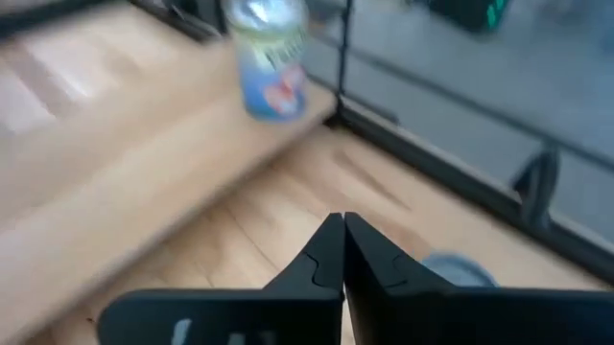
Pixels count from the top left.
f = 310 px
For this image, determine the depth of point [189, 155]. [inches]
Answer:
About 11.6 inches.
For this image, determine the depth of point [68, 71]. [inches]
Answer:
About 18.3 inches.
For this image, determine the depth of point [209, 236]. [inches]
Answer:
About 11.4 inches.
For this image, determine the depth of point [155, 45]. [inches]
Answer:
About 20.1 inches.
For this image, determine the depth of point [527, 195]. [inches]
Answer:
About 10.7 inches.
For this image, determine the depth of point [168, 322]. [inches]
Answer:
About 1.4 inches.
